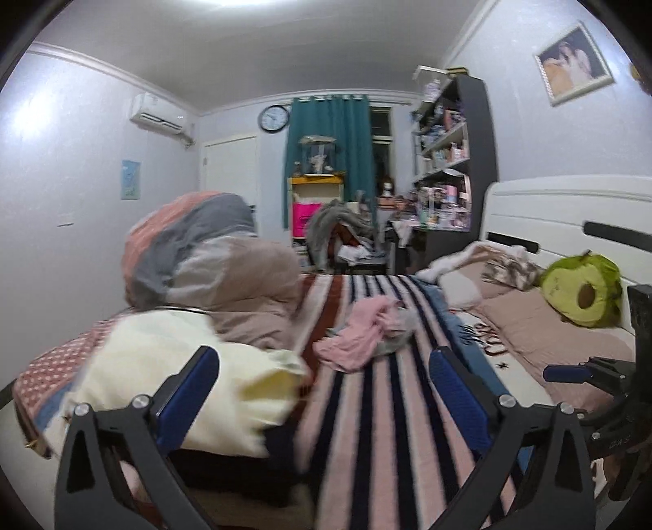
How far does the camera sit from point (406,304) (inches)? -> 39.8 inches.
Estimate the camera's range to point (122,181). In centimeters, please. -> The camera is 168.1 centimeters from point (122,181).
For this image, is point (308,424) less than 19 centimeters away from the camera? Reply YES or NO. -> NO
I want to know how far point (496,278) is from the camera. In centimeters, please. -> Roughly 86.4 centimeters from the viewpoint.
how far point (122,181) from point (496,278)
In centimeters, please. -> Around 291.8 centimeters, point to point.
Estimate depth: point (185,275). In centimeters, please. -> Point (185,275) sits about 60.0 centimeters away.
